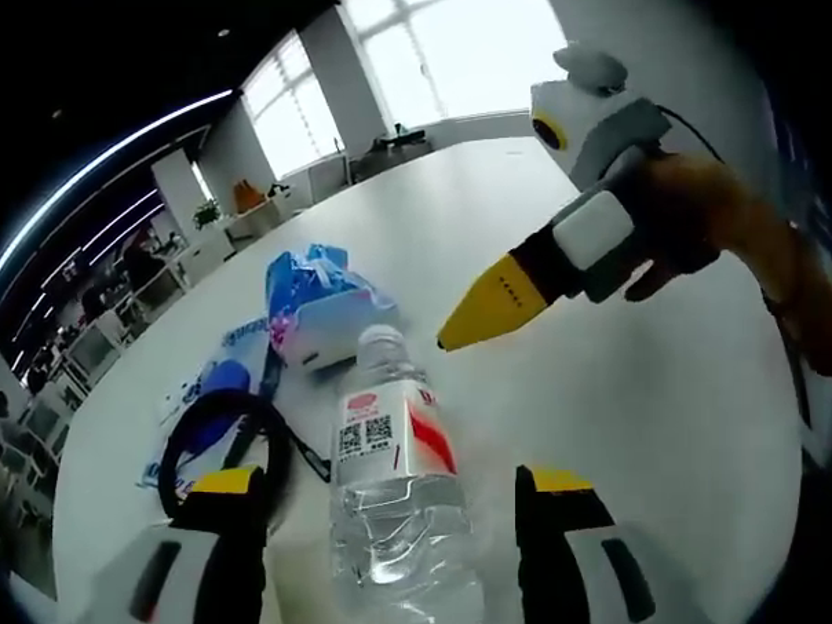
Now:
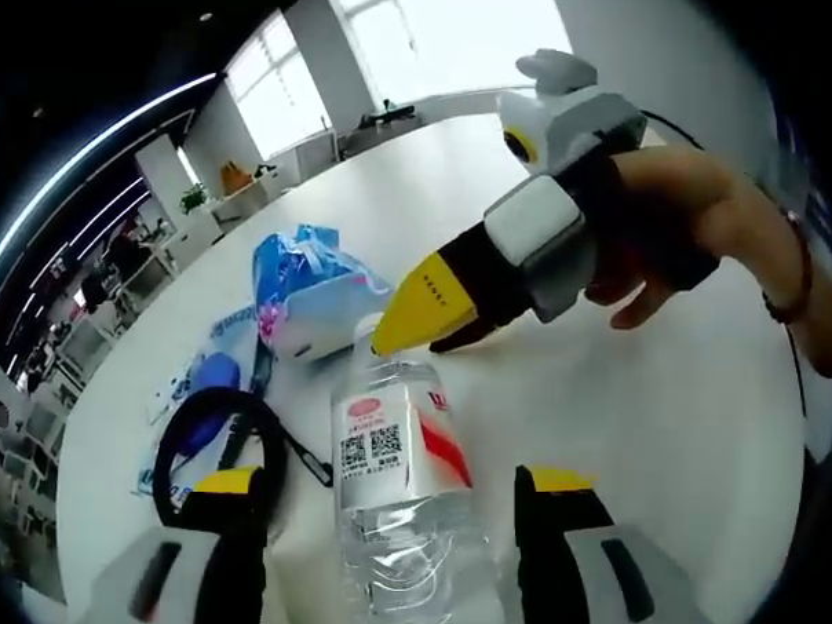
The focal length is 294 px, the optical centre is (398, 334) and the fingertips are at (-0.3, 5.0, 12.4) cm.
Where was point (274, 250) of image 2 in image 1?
[287, 266]
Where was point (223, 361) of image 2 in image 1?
[234, 367]
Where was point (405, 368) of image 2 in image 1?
[402, 368]
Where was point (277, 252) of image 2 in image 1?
[290, 268]
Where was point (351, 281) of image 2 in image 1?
[357, 296]
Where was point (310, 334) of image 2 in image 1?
[318, 343]
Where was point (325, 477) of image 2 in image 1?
[324, 471]
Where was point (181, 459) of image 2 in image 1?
[187, 456]
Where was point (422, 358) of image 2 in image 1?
[421, 361]
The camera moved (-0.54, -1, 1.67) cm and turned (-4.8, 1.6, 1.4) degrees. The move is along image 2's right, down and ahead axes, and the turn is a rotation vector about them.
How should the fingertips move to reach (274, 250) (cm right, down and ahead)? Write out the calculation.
Same point in image 1: (287, 266)
Lens distortion: too large to triangulate
Depth by eye ~ 22.6 cm
Right of the camera ~ -10.5 cm
Down from the camera ~ -7.2 cm
Offset = (right, down, depth) - fingertips = (-10.5, -7.2, 22.6) - (-0.3, 5.0, 12.4) = (-10.2, -12.2, 10.2) cm
Between the fingers? no
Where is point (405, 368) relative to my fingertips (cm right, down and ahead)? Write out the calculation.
Same point in image 1: (402, 368)
Lens distortion: small
With the camera's turn undone = (402, 368) rotated by (4.8, -1.6, -1.4) degrees = (394, 343)
Parallax in y = 343 - 368 = -25 px
Pixels from centre = 343 - 334 = 9 px
Depth = (focal length * move down - pixels from centre * move ahead) / parallax = (294 * (-1) - 9 * 1.67) / (-25) = (-294 - 15.03) / (-25) = -309.03 / (-25) = 12.4 cm
Right of the camera = (x - centre x) * depth / focal length = (405 - 398) * 12.4 / 294 = 0.3 cm
Down from the camera = (y - centre y) * depth / focal length = (368 - 334) * 12.4 / 294 = 1.4 cm
Offset = (right, down, depth) - fingertips = (0.3, 1.4, 12.4) - (-0.3, 5.0, 12.4) = (0.6, -3.6, 0.0) cm
Between the fingers? no
